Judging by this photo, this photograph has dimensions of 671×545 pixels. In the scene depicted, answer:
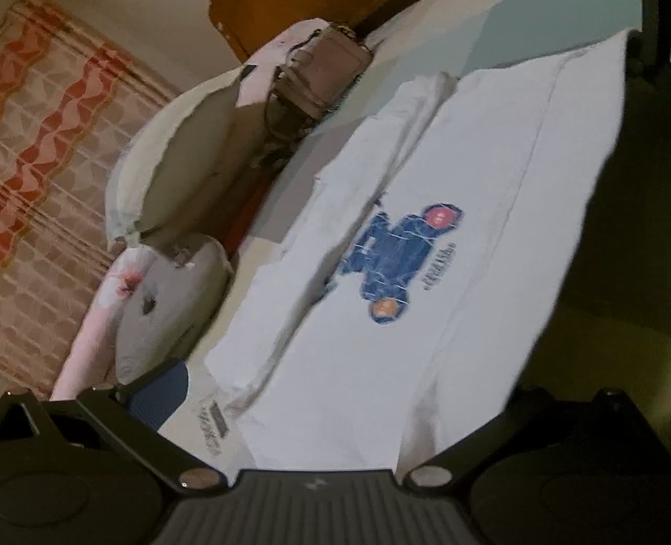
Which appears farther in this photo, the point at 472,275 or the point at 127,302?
the point at 127,302

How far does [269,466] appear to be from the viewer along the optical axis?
27.7 cm

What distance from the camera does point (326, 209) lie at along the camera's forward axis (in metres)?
0.46

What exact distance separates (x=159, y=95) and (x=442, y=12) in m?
2.24

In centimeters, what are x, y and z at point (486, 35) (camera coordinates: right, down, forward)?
(19.2, -29.3, 40.0)

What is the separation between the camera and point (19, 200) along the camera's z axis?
189.9 cm

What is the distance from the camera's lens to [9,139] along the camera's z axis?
1.81 m

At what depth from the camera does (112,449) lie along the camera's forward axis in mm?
71

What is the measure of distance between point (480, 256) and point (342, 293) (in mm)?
141

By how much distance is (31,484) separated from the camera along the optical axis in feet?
0.15

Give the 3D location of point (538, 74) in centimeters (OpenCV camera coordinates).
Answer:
(17.5, -16.7, 27.3)

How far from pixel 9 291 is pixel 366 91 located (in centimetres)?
253.3

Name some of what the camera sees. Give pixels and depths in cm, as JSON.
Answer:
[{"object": "white shirt", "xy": [431, 251], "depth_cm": 27.8}, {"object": "bed", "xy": [556, 14], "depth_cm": 29.5}]

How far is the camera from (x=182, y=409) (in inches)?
19.80

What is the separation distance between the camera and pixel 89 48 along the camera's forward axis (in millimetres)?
1963

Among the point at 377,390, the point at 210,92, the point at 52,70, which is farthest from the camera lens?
the point at 52,70

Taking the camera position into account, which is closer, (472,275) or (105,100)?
(472,275)

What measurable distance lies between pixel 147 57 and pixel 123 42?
0.23 meters
